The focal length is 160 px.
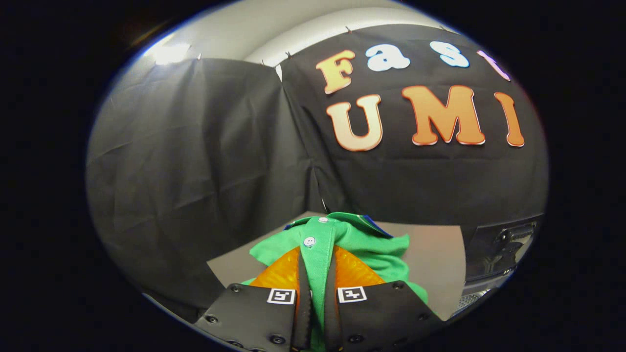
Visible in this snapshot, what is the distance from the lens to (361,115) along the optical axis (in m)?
0.792

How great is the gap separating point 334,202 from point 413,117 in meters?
0.799

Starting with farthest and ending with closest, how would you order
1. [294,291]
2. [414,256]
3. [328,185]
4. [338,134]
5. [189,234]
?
[328,185]
[338,134]
[189,234]
[414,256]
[294,291]

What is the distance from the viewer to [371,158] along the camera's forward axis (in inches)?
33.21

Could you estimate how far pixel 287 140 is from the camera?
3.437 ft

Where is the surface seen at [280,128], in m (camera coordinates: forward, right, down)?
(1.017, -0.252, -0.424)

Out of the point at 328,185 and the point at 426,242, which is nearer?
the point at 426,242

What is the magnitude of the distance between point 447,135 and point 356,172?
58.7 centimetres

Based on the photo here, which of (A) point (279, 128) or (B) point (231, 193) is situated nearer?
(B) point (231, 193)

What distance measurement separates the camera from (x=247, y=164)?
856mm

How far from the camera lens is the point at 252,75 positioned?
2.864ft

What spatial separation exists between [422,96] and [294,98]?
2.982ft

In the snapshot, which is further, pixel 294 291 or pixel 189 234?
pixel 189 234

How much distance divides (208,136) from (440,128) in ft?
3.820

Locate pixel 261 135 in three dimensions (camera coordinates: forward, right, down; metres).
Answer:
(0.923, -0.350, -0.337)

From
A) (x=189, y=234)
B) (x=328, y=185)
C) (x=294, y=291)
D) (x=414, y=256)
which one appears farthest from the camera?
(x=328, y=185)

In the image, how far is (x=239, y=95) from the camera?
818 mm

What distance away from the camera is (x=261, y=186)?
91.5 centimetres

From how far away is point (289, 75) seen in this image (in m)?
1.025

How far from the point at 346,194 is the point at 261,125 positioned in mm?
778

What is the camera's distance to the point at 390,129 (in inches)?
27.97

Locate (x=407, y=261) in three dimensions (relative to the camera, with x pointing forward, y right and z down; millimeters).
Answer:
(192, 141, 142)

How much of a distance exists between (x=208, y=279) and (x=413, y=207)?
1272 millimetres
